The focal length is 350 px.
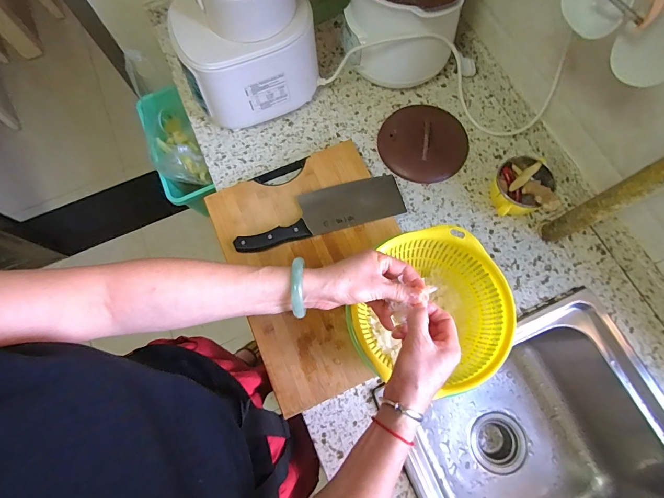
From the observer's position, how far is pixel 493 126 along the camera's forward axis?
2.248 feet

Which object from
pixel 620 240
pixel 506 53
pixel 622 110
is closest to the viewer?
pixel 622 110

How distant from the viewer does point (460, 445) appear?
0.70m

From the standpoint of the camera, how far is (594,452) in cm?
67.2

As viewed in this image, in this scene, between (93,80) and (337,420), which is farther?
(93,80)

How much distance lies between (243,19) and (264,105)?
141mm

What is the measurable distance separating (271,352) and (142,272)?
0.851ft

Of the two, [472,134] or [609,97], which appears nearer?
[609,97]

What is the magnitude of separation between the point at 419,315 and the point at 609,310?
16.04 inches

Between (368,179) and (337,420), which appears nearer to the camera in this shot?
(337,420)

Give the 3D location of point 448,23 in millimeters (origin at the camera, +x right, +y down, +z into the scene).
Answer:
(197, -381, 592)

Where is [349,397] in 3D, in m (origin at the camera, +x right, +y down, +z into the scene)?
(0.027, 0.230, 0.543)

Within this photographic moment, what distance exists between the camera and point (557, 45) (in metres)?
0.55

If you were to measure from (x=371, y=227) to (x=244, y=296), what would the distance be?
0.986 ft

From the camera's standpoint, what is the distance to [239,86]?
1.935 ft

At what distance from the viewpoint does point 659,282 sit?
0.55 m

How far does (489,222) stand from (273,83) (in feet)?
1.48

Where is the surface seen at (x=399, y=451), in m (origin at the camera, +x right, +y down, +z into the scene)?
(0.064, 0.190, 0.329)

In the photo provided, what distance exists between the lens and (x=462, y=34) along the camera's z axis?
2.343ft

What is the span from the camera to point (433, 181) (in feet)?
2.12

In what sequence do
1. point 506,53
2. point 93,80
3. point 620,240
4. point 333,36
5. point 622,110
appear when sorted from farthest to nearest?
point 93,80 > point 333,36 > point 506,53 > point 620,240 > point 622,110

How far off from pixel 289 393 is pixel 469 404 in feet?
1.38

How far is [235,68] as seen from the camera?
0.56m
